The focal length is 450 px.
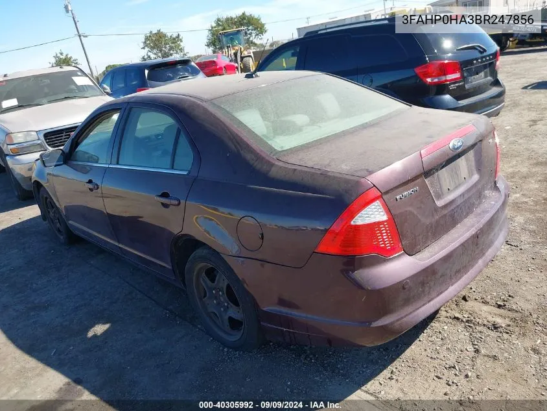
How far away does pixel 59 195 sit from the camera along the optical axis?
4.79m

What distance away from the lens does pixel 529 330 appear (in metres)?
2.72

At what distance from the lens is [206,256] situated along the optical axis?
2.84 m

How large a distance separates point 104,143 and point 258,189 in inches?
81.8

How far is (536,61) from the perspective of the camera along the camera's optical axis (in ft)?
46.7

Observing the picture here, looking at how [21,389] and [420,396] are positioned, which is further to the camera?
[21,389]

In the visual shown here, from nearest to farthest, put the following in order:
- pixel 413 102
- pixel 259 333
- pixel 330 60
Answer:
pixel 259 333 → pixel 413 102 → pixel 330 60

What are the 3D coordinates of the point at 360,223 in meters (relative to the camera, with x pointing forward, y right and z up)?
(2.15, 0.41, -0.09)

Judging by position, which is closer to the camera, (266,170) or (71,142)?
(266,170)

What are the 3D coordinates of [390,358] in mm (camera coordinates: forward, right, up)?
(2739, 706, -923)

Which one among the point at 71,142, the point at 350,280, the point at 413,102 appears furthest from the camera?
the point at 413,102

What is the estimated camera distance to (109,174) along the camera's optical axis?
3.72 m

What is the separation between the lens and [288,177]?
2387 millimetres

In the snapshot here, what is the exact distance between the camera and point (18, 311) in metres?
4.03

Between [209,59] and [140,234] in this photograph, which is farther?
[209,59]

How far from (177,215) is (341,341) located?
1331 millimetres

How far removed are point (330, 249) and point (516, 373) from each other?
1266 mm

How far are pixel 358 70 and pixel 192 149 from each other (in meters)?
3.95

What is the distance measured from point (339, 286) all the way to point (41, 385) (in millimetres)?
2174

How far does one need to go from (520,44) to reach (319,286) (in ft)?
66.1

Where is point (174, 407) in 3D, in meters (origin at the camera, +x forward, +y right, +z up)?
(2.64, -0.58, -1.17)

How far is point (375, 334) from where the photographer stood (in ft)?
7.43

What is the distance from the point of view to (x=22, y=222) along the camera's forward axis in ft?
21.5
